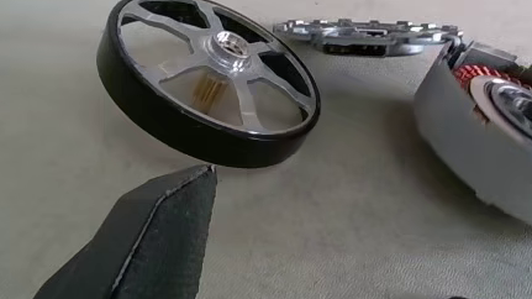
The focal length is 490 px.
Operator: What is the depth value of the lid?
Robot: 22.9 cm
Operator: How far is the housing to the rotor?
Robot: 10.4 cm
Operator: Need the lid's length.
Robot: 8.6 cm
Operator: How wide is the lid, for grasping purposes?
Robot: 1.8 cm
